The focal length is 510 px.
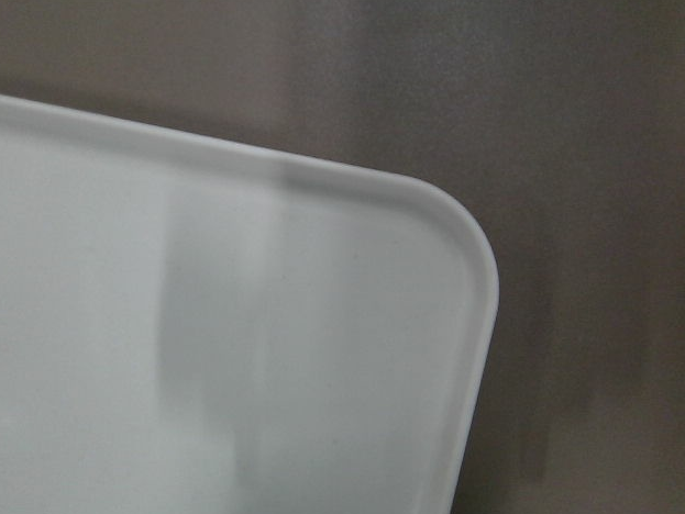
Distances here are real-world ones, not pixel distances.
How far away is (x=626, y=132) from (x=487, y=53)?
0.049m

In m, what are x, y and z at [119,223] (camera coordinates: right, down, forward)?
(-0.076, -0.011, 0.173)

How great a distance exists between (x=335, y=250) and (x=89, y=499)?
0.122 m

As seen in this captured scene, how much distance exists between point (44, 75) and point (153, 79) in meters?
0.040

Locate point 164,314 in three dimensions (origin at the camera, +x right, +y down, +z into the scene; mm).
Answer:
(-60, 19, 172)

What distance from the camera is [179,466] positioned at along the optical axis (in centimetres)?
17.2

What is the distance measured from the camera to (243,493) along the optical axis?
170 millimetres

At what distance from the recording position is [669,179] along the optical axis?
15.5cm

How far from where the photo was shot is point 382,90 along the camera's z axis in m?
0.164

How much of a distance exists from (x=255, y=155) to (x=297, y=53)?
36 millimetres

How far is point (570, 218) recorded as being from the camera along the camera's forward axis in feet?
0.519

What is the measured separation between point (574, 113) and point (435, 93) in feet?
0.142

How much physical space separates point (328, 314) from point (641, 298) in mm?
98

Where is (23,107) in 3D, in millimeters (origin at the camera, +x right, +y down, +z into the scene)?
(-111, -52, 176)

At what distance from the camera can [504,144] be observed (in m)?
0.160

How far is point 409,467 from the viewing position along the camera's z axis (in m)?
0.164

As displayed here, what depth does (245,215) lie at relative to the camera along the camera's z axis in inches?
6.63

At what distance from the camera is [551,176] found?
15.9 centimetres
